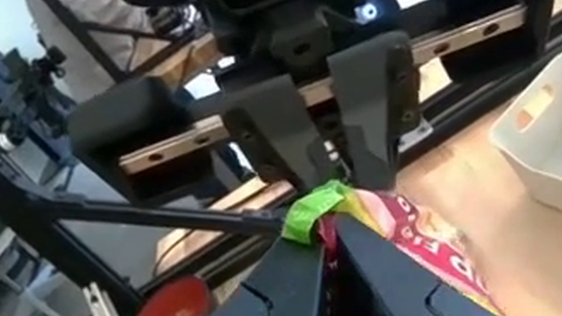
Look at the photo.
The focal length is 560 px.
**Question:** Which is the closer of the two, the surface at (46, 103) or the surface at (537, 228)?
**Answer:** the surface at (537, 228)

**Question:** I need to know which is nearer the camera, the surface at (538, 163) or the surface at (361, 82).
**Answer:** the surface at (361, 82)

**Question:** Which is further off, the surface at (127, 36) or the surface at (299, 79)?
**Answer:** the surface at (127, 36)

